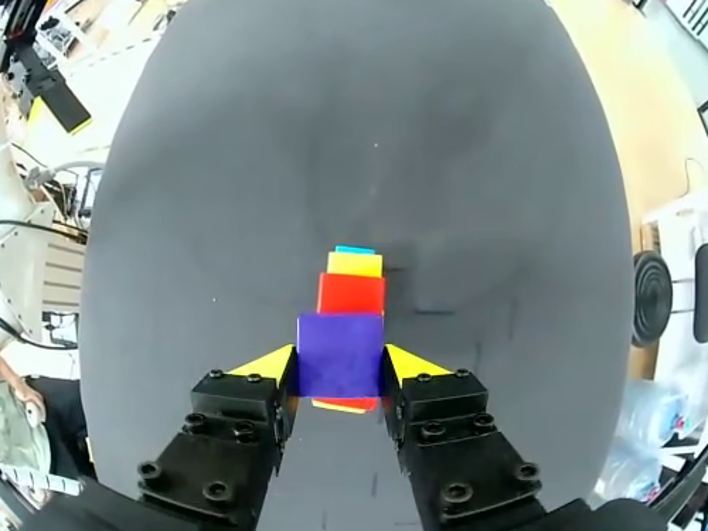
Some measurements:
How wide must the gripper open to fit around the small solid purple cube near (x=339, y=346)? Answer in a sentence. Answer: I'd put it at 29 mm.
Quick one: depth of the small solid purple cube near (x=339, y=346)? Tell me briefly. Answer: 98 mm from the camera.
